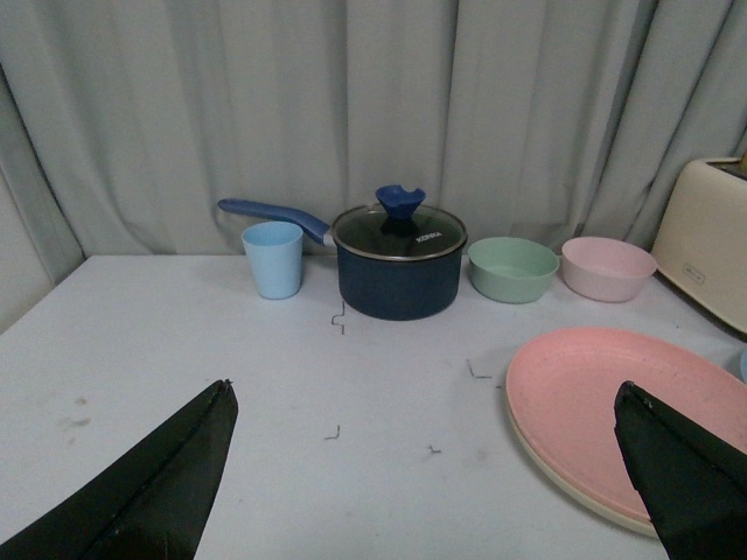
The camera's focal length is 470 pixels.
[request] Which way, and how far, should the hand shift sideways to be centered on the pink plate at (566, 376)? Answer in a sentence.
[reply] The lateral offset of the pink plate at (566, 376) from the gripper fingertips is 0.187 m to the right.
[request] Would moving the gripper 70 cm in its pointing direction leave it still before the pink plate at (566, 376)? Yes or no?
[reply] no
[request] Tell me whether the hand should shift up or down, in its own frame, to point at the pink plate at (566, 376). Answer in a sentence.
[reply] For pointing at the pink plate at (566, 376), the required vertical shift in the gripper's own frame is down.
